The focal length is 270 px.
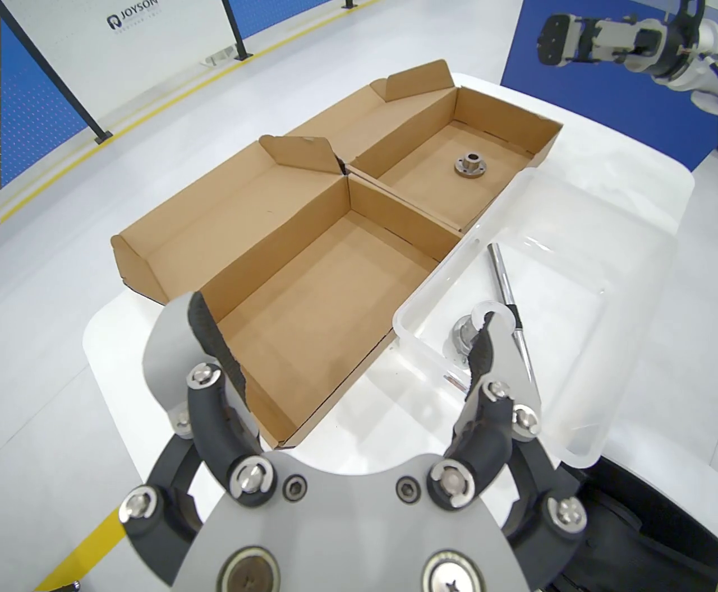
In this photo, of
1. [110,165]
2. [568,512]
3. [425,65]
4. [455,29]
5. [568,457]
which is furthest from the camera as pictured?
[455,29]

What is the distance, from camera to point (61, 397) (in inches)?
43.30

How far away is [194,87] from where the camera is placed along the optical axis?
2370 mm

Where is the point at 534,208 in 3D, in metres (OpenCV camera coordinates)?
(0.280, -0.142, 0.394)

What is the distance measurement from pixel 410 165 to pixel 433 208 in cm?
12.3

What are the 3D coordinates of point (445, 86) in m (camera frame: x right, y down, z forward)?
(0.197, -0.444, 0.530)

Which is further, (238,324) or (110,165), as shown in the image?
(110,165)

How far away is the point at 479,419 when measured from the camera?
0.080 metres

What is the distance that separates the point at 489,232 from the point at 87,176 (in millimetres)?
2710

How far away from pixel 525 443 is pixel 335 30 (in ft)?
12.657

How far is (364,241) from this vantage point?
42.8 centimetres

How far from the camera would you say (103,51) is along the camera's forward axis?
1.820 meters

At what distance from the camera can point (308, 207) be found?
39.7 cm

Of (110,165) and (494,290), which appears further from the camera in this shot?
(110,165)

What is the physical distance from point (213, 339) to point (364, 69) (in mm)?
2766

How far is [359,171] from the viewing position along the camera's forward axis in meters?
0.409

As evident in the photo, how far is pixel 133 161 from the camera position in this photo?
185.9 centimetres

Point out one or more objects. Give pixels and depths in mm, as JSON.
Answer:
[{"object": "metal rod", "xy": [505, 285], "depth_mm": 359}]
